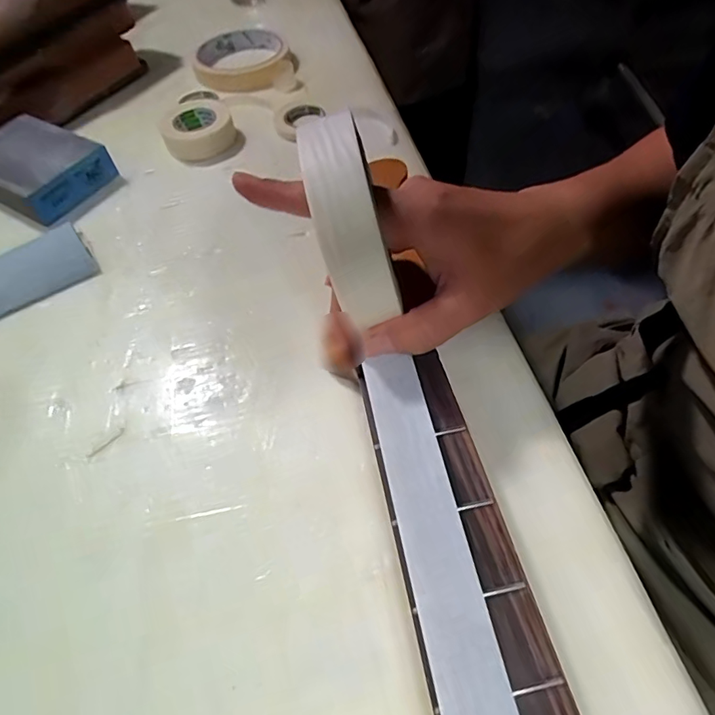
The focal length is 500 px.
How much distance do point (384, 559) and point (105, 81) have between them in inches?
18.42

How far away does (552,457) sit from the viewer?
246 mm

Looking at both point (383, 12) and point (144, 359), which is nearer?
point (144, 359)

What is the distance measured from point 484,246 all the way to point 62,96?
0.418 metres

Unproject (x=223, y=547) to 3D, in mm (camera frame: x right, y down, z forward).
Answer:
(-62, 88, 229)

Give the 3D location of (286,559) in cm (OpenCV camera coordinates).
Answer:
(-3.2, 9.1, 22.2)

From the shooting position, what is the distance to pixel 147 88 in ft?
1.481

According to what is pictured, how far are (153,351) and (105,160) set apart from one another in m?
0.180

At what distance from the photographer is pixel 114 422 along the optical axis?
264mm

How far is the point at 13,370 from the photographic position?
293 millimetres

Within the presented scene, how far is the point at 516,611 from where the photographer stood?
7.06 inches

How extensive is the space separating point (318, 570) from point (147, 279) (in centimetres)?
21.9

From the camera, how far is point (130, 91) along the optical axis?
452 mm

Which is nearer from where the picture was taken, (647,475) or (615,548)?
(615,548)

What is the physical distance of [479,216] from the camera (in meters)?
0.217

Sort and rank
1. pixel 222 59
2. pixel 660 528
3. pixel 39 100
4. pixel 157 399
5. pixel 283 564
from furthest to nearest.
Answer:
pixel 222 59 > pixel 39 100 > pixel 660 528 > pixel 157 399 > pixel 283 564

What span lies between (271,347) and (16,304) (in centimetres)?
17.2

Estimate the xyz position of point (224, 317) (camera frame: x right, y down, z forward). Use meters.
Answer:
(-0.080, -0.024, 0.299)

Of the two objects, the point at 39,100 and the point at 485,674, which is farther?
the point at 39,100

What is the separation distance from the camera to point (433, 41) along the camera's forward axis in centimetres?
91.4

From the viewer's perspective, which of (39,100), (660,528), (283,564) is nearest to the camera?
(283,564)

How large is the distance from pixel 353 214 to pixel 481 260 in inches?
2.43

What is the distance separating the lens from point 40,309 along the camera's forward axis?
31.5 cm
